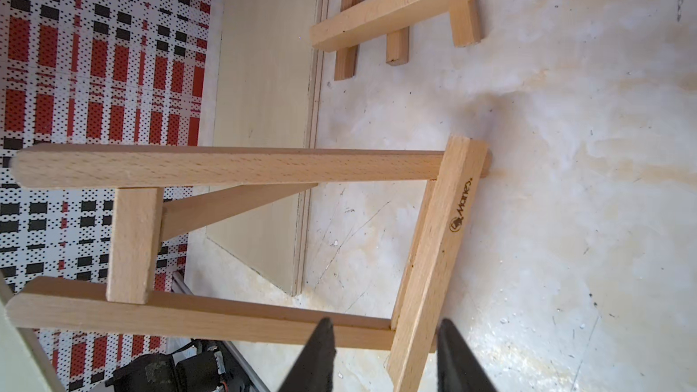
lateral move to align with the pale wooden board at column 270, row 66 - Left 6.6 in.
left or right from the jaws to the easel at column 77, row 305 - Left.
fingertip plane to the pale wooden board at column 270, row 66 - 15.9 in.
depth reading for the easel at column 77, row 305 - 6.2 in.
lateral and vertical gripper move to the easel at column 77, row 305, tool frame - Left 6.3 in, down 1.7 in.
